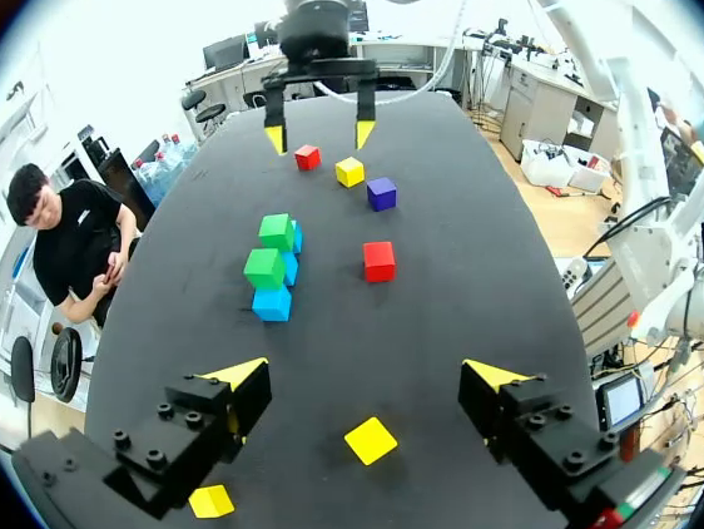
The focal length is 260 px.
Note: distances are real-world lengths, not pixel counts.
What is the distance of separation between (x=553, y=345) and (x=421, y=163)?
0.341 m

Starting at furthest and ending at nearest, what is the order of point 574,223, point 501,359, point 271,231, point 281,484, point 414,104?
point 574,223 > point 414,104 > point 271,231 > point 501,359 > point 281,484

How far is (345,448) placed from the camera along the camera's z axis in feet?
0.628

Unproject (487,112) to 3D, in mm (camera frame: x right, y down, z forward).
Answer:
(1405, -1612, 2163)

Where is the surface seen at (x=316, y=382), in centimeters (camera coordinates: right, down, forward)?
(-3.5, 11.1, 23.0)

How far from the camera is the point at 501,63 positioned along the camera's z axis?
162.1 centimetres

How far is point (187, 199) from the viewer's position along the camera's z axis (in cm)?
43.8

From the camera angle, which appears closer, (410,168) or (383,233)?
(383,233)

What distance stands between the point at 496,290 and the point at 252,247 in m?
0.311

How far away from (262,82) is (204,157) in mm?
398

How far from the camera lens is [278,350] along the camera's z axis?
0.252 metres

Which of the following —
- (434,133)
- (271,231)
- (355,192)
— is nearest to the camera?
(271,231)

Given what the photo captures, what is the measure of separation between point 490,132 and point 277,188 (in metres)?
2.395

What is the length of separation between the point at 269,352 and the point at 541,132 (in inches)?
85.27

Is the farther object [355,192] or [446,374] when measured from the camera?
[355,192]

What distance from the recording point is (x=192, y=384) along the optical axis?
6.7 cm

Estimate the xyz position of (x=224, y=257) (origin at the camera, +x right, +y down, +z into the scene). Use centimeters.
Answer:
(-17.6, -1.0, 33.4)

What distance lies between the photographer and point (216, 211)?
399mm

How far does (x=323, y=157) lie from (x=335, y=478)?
473 mm

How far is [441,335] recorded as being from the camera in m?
0.244

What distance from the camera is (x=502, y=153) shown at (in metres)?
1.764

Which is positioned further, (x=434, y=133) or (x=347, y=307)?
(x=434, y=133)

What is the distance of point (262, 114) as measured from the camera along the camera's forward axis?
25.57 inches
